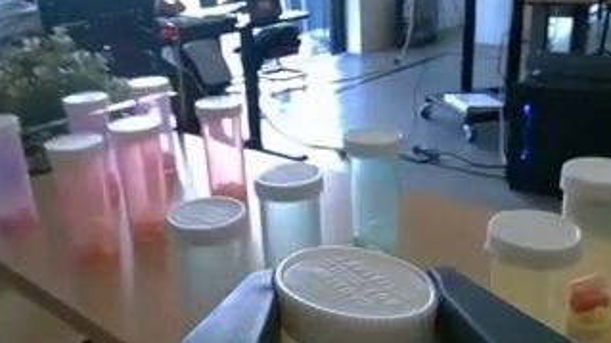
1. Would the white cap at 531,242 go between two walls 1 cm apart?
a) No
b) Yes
a) No
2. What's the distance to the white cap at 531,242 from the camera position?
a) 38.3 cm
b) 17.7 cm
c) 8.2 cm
b) 17.7 cm
